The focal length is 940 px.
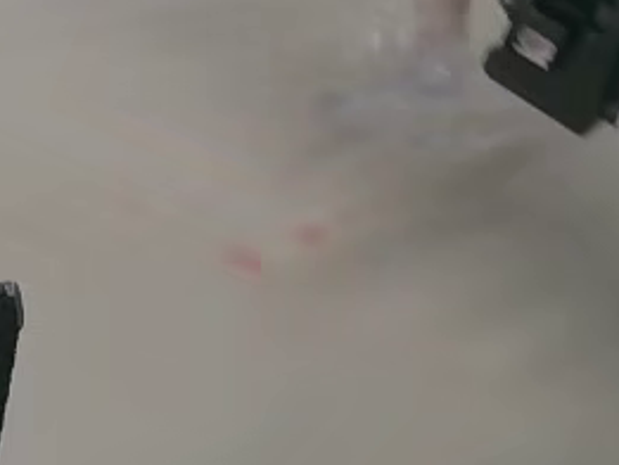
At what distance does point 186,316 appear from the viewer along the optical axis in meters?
0.207

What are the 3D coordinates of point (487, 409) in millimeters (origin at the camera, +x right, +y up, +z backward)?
(37, -37, -198)

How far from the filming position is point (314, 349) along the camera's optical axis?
20.5 centimetres

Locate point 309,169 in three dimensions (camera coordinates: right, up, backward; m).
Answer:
(0.000, 0.017, -0.255)

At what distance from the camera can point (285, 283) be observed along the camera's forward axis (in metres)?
0.220

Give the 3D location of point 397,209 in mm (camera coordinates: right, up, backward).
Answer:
(23, 6, -248)

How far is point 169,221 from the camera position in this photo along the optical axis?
23.0cm

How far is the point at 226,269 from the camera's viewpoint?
8.68 inches

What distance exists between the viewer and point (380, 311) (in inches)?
8.55

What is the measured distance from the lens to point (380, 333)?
212mm

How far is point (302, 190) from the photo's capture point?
247 mm

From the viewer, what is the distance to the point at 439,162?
0.876 ft
